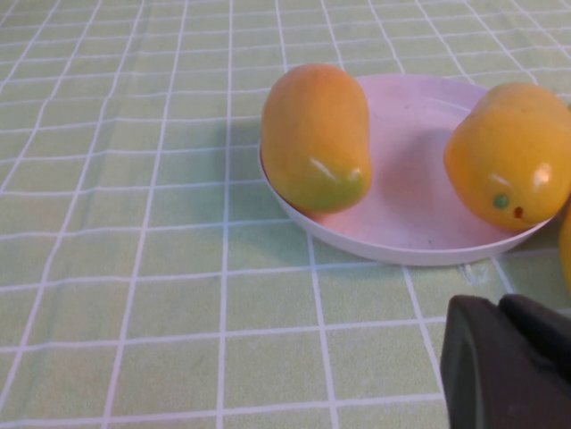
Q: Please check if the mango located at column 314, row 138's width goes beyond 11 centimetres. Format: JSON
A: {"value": false}
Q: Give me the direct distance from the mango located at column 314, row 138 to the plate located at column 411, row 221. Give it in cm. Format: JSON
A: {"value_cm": 7.9}
